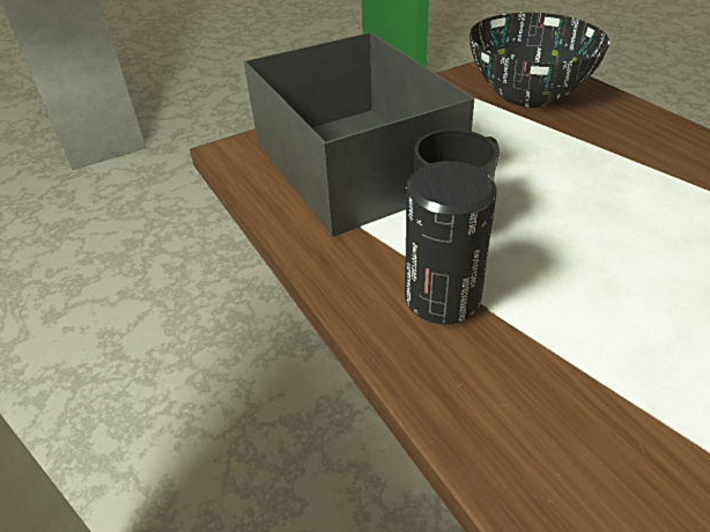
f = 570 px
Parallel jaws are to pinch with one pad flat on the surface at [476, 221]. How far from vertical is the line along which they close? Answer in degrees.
About 90 degrees
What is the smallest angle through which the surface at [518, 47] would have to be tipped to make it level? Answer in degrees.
About 57 degrees
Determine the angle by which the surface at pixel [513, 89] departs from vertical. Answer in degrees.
About 34 degrees
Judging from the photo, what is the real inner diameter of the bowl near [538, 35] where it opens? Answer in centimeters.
About 17 centimetres
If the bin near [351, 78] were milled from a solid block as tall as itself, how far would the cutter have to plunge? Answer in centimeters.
About 10 centimetres
